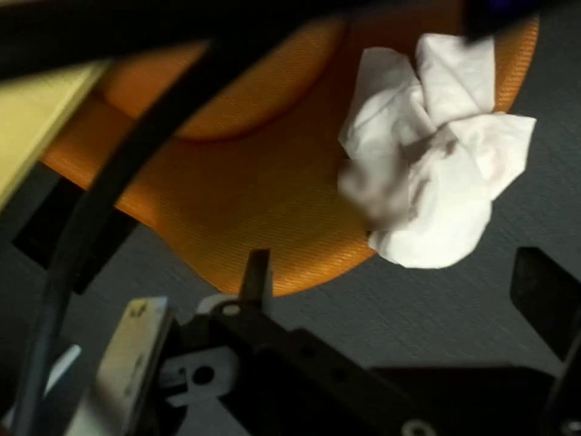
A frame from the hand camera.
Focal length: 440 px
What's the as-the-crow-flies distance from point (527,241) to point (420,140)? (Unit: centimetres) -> About 110 centimetres.
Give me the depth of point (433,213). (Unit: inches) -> About 16 inches.
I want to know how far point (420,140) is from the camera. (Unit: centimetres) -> About 43 centimetres.
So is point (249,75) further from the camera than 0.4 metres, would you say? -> Yes.
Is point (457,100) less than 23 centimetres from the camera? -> No.
